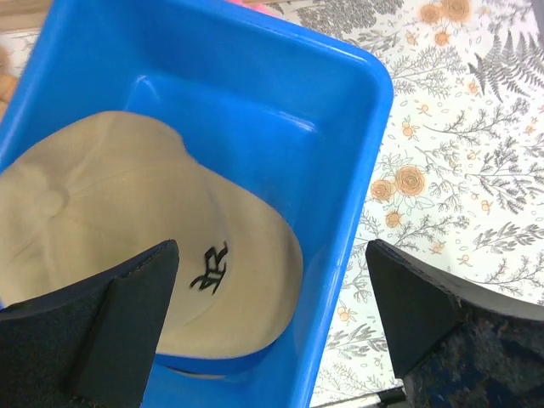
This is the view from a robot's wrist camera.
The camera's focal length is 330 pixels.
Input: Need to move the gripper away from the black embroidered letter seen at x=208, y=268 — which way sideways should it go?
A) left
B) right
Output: B
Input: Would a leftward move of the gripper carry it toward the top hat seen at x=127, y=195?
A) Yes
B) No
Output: A
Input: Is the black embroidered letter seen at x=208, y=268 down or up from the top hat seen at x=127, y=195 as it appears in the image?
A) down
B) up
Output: A
